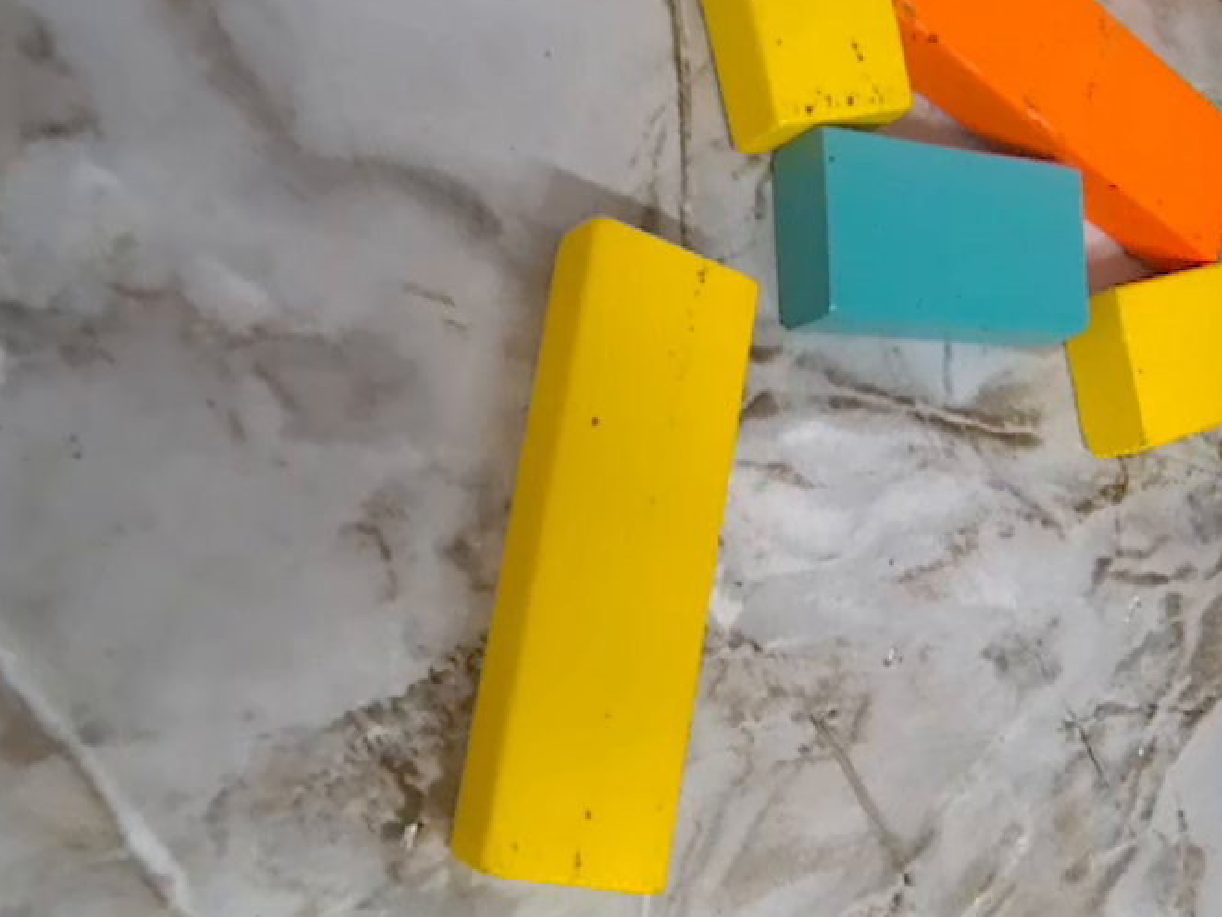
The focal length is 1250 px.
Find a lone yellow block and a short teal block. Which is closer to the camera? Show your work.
Lone yellow block: at (598, 558), depth ≈ 18.2 cm
Short teal block: at (932, 234), depth ≈ 21.6 cm
Depths: 18.2 < 21.6
Closer to the camera: lone yellow block
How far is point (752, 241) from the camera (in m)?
0.214
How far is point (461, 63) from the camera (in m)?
0.188
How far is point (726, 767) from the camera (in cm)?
20.7
